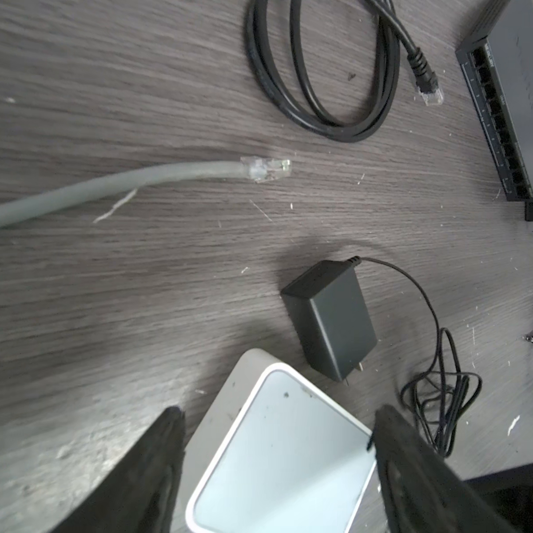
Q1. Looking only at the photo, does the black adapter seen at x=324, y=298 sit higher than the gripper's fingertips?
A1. Yes.

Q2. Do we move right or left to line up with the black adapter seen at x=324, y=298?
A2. Right.

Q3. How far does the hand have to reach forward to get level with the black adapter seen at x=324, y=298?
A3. About 6.0 cm.

